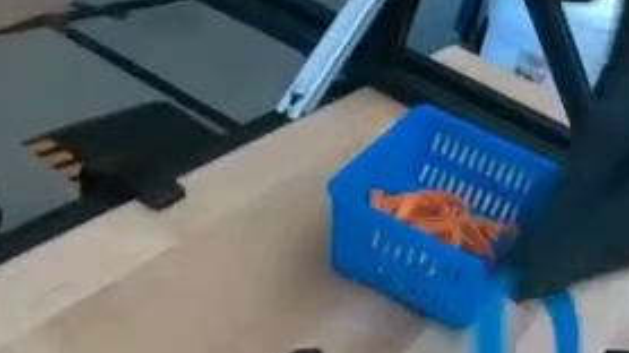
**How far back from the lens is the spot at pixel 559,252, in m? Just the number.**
0.140

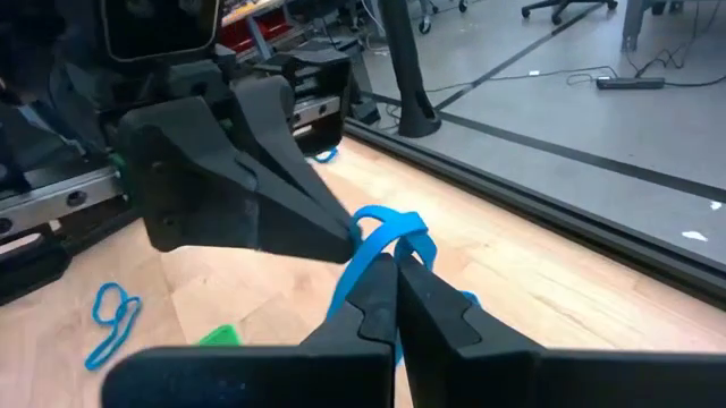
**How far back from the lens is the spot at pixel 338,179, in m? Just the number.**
0.469

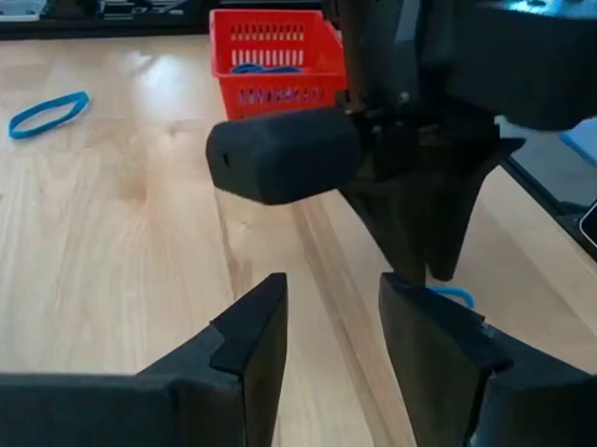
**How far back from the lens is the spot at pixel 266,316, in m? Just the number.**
0.077

